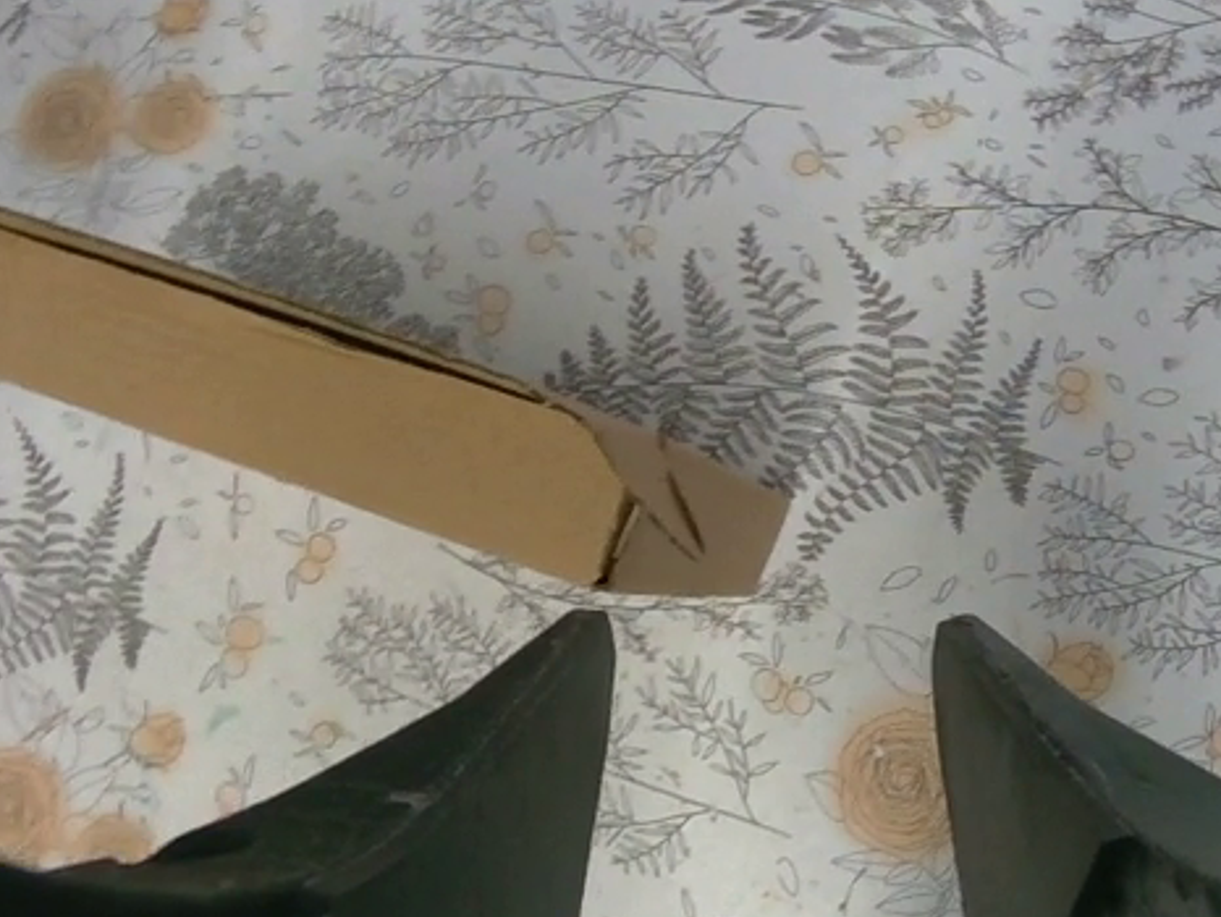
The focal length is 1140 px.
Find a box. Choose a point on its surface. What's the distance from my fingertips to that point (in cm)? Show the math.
Where the fingertips would meet: pixel (769, 642), depth ≈ 14.9 cm
Box: pixel (276, 386), depth ≈ 21.9 cm
Ahead = object depth - fingertip depth = 21.9 - 14.9 = 7.0 cm
Right of the fingertips ≈ -9.6 cm
Down from the fingertips ≈ -4.1 cm
Distance = √(ahead² + right² + down²) = √(7.0² + (-9.6)² + (-4.1)²) = 12.6 cm
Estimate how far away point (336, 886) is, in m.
0.06
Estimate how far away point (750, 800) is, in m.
0.33
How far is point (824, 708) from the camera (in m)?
0.33
